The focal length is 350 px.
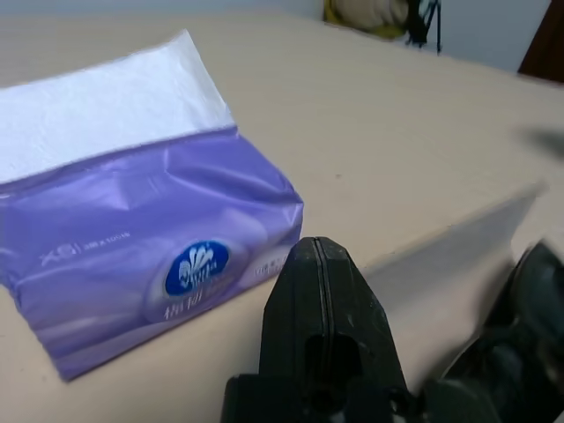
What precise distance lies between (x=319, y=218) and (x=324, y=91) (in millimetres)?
268

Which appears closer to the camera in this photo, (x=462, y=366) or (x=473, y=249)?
(x=462, y=366)

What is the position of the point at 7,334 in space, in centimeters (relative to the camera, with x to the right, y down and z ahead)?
(-11.9, 5.4, 14.9)

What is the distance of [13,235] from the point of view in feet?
0.374

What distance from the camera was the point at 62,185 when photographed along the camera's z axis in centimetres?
12.7

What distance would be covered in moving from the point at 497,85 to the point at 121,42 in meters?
0.606

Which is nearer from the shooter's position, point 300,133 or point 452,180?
point 452,180

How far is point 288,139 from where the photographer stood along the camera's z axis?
1.058ft

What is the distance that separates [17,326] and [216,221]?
102 millimetres

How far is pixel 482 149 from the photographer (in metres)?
0.337

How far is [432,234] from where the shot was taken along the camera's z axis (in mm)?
225

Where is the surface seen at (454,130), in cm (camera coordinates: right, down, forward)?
(18.6, -8.7, 37.1)

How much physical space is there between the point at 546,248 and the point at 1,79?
535mm

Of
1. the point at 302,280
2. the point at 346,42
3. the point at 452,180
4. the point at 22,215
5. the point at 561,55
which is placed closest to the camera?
the point at 302,280

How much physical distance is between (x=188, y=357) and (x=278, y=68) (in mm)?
457

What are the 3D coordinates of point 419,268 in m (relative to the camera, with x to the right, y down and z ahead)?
(0.079, 0.033, 0.199)

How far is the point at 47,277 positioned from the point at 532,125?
0.486 metres

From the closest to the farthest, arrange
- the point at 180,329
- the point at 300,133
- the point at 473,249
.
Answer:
the point at 180,329
the point at 473,249
the point at 300,133

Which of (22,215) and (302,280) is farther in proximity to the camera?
(22,215)

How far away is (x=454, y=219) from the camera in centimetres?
24.1

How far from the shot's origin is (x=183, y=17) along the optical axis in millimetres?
798

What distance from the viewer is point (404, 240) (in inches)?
8.63

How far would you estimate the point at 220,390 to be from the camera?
136mm
